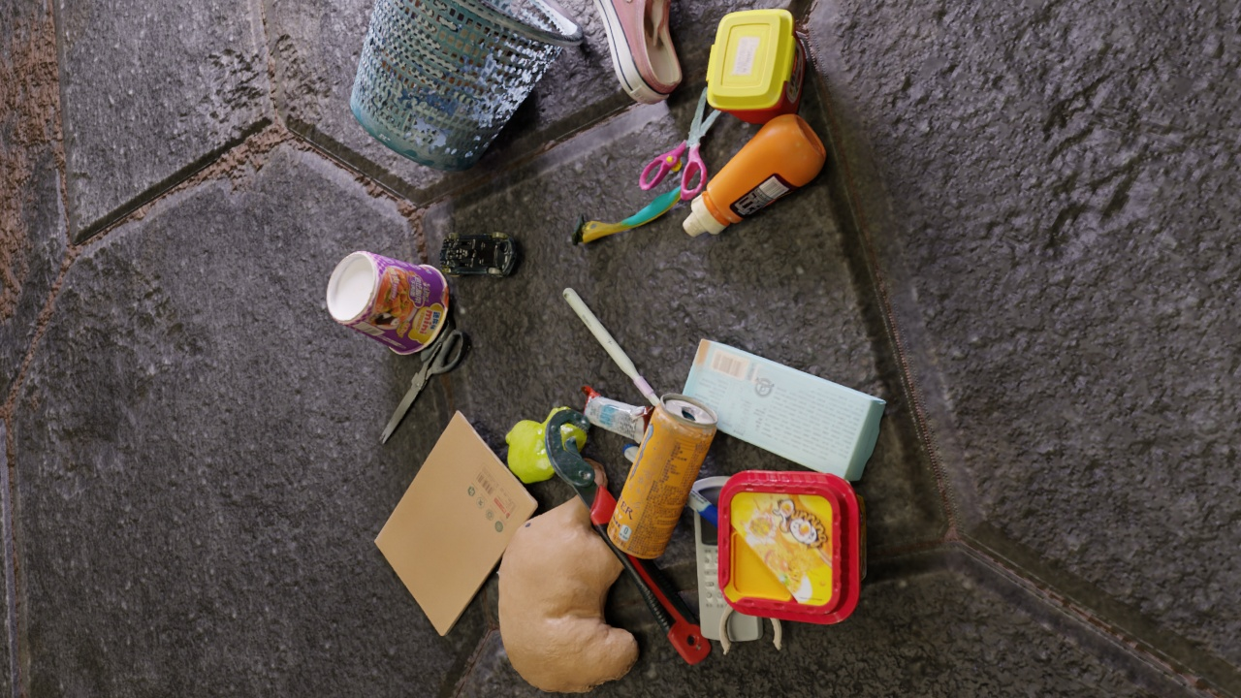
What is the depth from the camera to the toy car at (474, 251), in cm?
100.0
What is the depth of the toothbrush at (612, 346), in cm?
90.7
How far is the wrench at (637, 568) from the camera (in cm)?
85.6
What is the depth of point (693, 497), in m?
0.837
